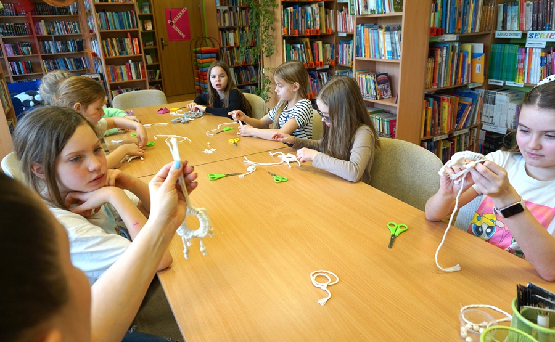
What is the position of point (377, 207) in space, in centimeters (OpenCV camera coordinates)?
(37, 14, 131)

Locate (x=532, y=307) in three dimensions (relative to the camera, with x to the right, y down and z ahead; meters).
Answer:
(0.49, 0.26, 0.67)

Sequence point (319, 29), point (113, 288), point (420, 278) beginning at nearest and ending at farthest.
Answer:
1. point (113, 288)
2. point (420, 278)
3. point (319, 29)

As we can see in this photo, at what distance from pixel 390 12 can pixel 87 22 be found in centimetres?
503

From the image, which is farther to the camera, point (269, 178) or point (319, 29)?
point (319, 29)

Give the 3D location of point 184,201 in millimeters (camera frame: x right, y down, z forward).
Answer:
(-226, 73, 848)

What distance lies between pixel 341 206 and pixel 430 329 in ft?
1.97

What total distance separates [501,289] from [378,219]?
43 centimetres

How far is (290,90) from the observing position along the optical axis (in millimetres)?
2514

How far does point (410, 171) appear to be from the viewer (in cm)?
162

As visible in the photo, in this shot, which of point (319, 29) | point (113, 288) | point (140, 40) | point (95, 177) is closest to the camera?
point (113, 288)

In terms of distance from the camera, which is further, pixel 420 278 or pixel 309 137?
pixel 309 137

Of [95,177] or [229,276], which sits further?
[95,177]

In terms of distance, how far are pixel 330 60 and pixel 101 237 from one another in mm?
3983

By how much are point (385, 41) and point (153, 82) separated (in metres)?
5.63

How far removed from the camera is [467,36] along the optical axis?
3.33 meters

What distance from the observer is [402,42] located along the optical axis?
9.05ft

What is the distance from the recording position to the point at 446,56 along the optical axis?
304cm

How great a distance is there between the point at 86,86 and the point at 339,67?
328cm

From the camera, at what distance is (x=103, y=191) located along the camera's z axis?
122 centimetres

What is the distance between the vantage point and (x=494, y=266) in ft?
3.12

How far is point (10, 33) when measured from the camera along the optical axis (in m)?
6.13

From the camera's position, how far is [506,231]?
121 cm
